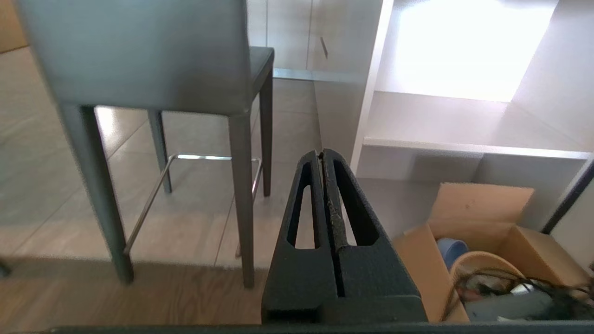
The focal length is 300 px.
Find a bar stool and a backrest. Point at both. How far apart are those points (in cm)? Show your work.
Bar stool: at (155, 56), depth ≈ 50.9 cm
Backrest: at (135, 54), depth ≈ 50.6 cm
Offset across the image ≈ 3.4 cm
Depth offset = 50.9 - 50.6 = 0.3 cm
Total distance = √(offset across the image² + depth offset²) = √(3.4² + 0.3²) = 3.4 cm
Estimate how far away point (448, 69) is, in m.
0.934
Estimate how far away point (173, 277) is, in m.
0.871
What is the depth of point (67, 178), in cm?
120.0
